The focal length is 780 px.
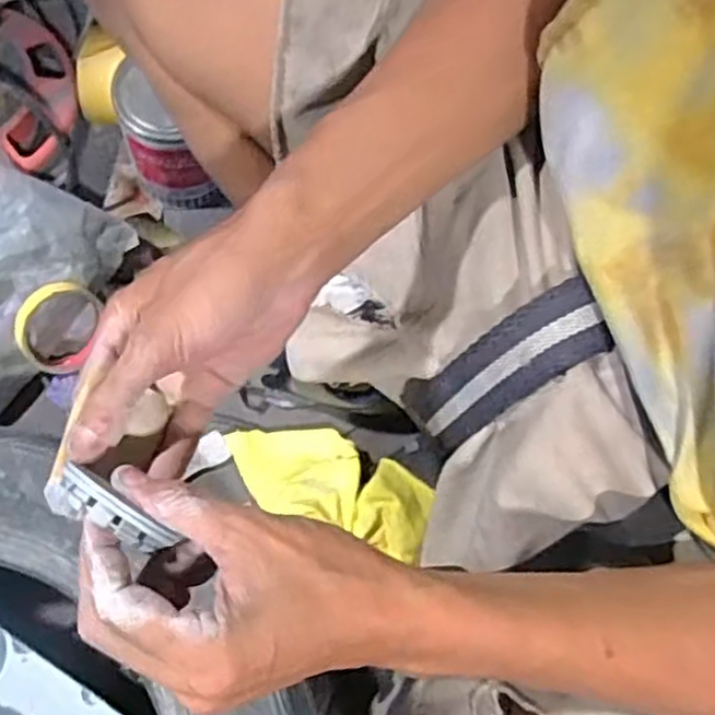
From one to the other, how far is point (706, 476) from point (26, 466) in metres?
0.44

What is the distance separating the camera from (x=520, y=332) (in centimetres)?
39.5

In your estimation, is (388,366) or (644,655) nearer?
(644,655)

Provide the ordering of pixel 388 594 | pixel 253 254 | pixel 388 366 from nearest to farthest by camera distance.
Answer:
pixel 388 594, pixel 253 254, pixel 388 366

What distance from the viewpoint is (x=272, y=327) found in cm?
37.3

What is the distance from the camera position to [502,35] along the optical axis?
38.5cm

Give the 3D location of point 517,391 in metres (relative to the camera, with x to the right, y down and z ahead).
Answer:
(0.079, 0.018, 0.405)

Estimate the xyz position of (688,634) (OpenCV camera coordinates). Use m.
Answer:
(0.135, 0.116, 0.334)

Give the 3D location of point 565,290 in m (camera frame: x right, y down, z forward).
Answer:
(0.098, -0.031, 0.390)

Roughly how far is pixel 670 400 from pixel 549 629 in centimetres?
11.3

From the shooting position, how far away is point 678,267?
0.37 m

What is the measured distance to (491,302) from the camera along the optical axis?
16.70 inches

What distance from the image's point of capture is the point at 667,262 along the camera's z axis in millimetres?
369

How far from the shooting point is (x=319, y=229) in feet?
1.20

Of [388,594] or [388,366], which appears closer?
[388,594]

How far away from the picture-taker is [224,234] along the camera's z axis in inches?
13.80

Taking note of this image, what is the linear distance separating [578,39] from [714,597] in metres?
0.25

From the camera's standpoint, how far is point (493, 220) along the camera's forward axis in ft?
1.42

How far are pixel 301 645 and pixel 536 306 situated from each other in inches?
7.81

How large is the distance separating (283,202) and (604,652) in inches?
9.26

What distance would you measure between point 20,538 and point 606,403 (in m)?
0.42

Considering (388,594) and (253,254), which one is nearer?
(388,594)

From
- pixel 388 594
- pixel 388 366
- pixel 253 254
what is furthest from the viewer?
pixel 388 366
